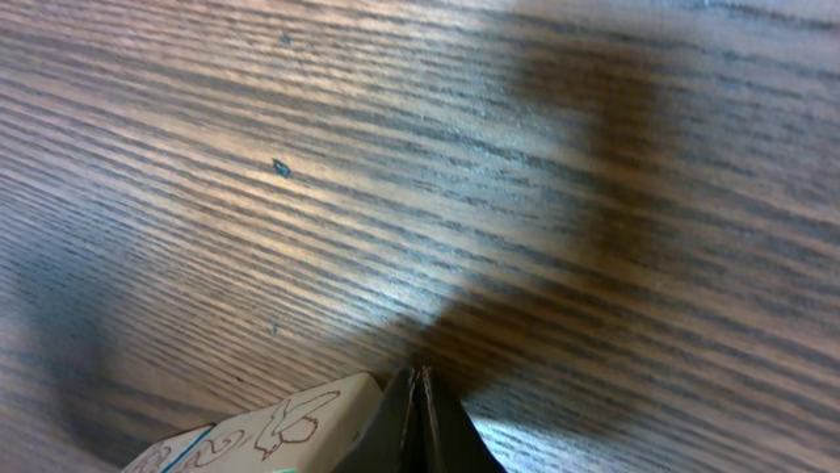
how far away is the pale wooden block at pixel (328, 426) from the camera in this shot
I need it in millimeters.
88 mm.
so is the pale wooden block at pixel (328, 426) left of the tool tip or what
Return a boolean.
True
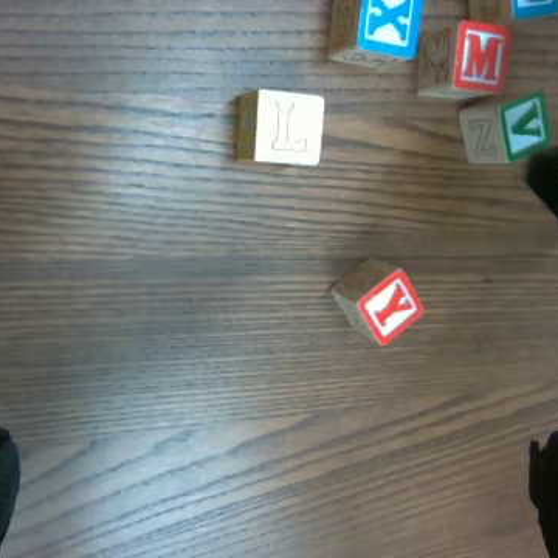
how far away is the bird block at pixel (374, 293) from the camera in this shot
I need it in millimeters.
248 mm.
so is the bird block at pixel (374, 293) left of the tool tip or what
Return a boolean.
False
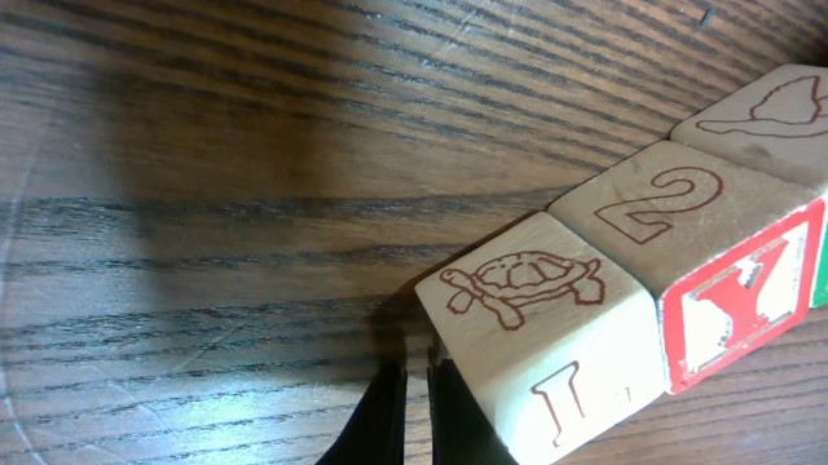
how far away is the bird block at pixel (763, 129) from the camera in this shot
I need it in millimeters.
77 mm.
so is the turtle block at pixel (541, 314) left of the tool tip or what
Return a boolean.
False
